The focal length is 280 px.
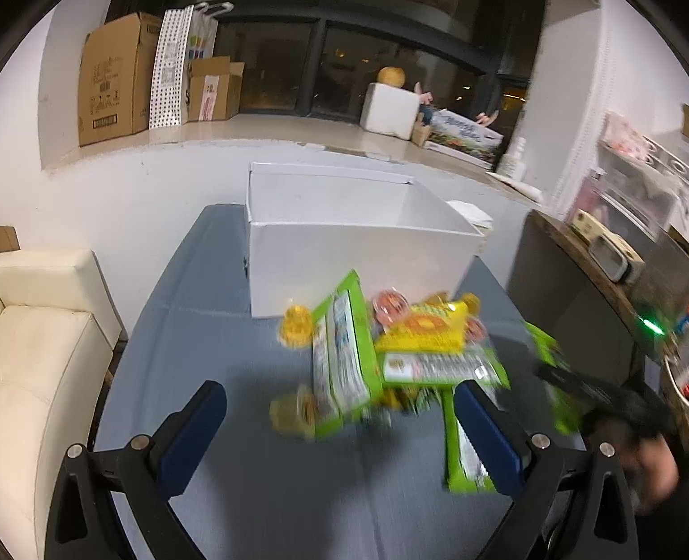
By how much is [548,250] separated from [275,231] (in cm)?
94.5

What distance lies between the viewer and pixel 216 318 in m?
0.286

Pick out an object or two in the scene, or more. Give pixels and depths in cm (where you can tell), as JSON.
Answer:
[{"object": "cream sofa", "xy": [38, 351]}, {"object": "blue-grey table", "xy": [213, 333], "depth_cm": 27.0}, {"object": "open white cardboard box", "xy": [348, 256], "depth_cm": 28.2}]

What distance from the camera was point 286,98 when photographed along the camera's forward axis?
2.833 ft

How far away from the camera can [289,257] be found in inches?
10.25

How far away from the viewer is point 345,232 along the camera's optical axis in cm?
26.1

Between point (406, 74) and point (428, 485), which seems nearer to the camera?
point (428, 485)

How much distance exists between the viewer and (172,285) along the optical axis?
310 mm

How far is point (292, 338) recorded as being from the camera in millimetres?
280

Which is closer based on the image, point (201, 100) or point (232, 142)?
point (232, 142)

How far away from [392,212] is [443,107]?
819mm

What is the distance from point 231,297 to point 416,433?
258 millimetres

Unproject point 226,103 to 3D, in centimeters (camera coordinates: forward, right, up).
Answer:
(64.5, -34.5, 53.5)

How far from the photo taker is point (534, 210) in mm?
650

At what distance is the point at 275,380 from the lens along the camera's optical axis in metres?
0.244

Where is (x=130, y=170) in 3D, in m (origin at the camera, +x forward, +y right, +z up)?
(0.431, -0.460, 0.250)

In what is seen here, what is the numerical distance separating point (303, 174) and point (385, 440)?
1.241 feet

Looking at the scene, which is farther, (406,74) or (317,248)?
(406,74)
